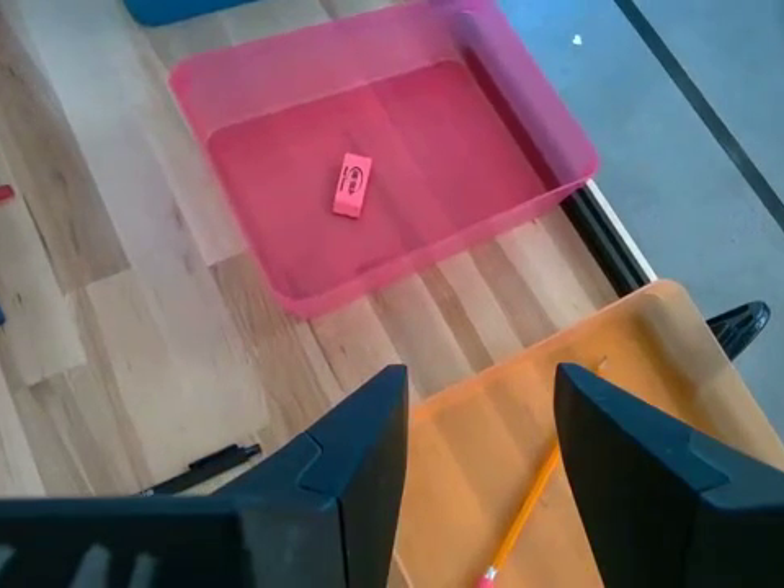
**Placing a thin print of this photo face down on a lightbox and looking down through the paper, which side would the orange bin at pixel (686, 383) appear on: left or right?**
left

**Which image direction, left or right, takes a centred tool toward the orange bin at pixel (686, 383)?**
right

